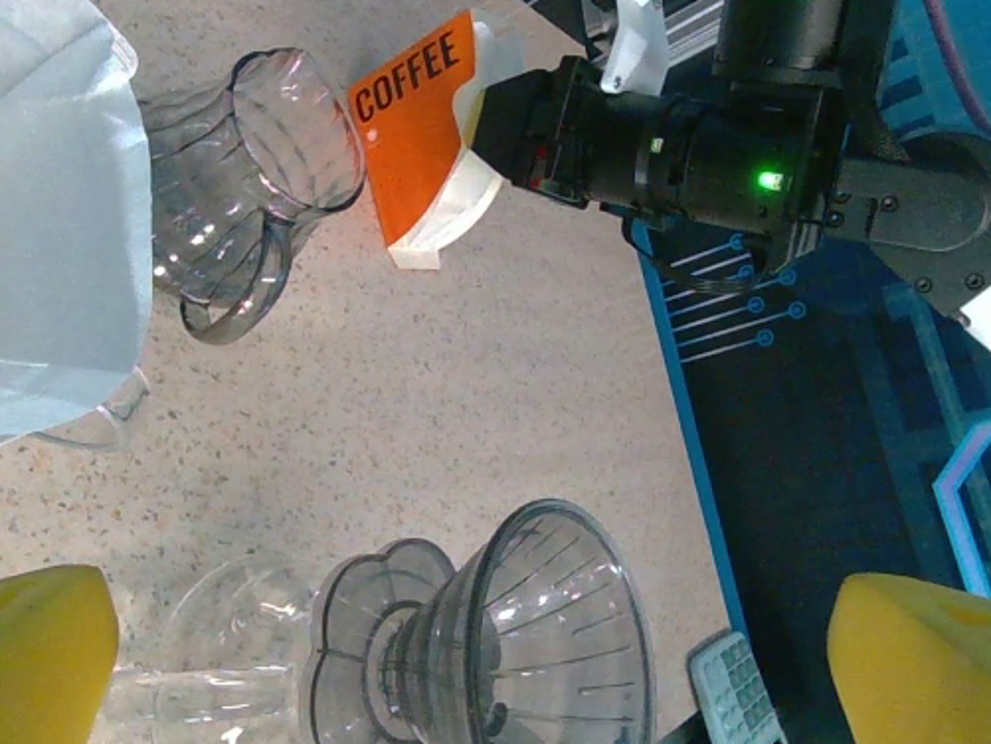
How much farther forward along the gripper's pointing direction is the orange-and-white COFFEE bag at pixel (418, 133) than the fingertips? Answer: About 0.419 m.
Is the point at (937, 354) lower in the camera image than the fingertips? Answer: No.
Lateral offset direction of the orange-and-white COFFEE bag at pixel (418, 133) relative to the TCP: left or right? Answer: Left.
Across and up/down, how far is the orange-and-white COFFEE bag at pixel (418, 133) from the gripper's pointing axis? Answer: Left: 0.034 m, down: 0.038 m.
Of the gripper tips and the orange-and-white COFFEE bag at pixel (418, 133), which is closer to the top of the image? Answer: The orange-and-white COFFEE bag at pixel (418, 133).
